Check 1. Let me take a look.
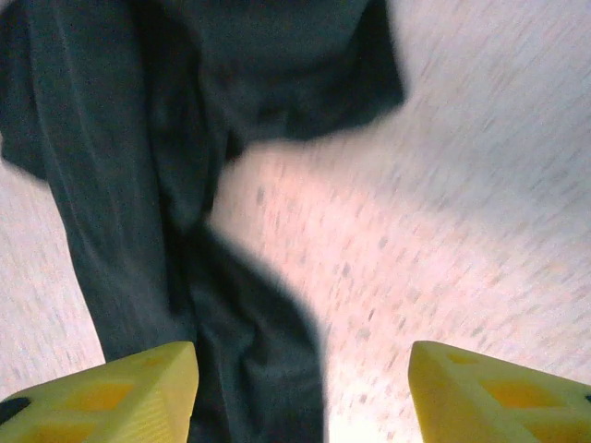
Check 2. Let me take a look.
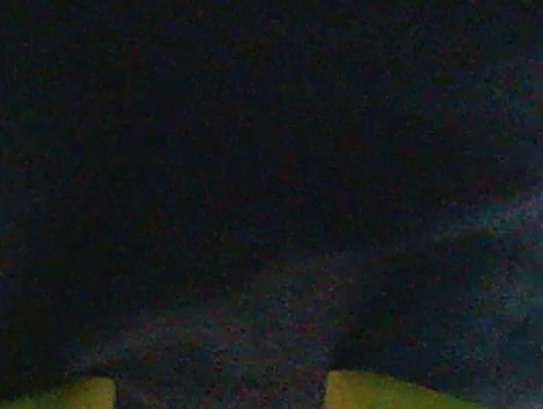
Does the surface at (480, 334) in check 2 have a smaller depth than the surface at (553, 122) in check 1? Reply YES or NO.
YES

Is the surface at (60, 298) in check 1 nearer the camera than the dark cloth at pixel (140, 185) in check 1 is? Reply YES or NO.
NO

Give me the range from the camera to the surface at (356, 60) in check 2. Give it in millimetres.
71 mm

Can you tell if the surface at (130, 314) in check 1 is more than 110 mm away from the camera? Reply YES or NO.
YES

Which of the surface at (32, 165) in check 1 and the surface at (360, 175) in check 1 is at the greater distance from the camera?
the surface at (32, 165) in check 1

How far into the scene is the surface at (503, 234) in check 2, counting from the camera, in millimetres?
89 mm

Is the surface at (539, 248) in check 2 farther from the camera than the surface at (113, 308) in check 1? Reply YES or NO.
NO

